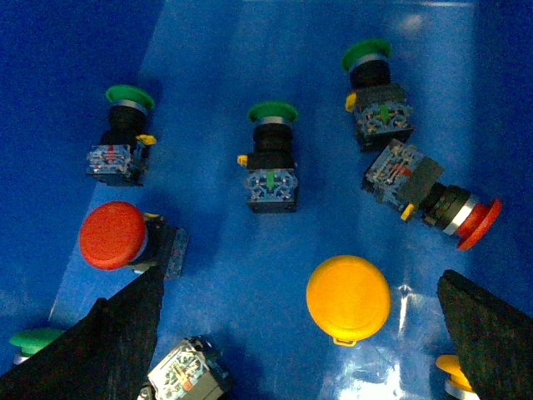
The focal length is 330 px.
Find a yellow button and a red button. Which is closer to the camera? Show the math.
Yellow button: at (348, 297), depth ≈ 14.2 cm
Red button: at (112, 235), depth ≈ 17.3 cm
Comparison: 14.2 < 17.3
Closer: yellow button
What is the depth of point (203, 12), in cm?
30.9
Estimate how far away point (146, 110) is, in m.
0.274
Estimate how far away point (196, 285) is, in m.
0.223
